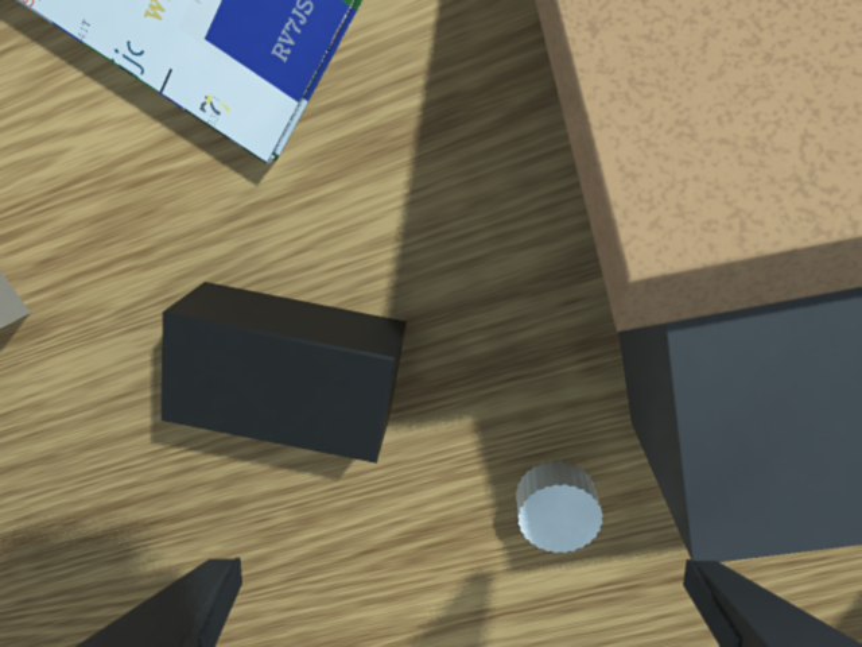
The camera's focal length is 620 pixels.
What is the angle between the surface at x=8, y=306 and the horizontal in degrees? 90 deg
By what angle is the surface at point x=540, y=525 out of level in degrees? 0 deg
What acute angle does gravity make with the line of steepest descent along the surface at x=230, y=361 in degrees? 90 deg
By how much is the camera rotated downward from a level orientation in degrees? 68 deg
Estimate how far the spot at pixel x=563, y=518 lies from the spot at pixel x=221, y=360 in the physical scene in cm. 14cm
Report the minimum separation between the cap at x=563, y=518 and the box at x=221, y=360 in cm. 6cm
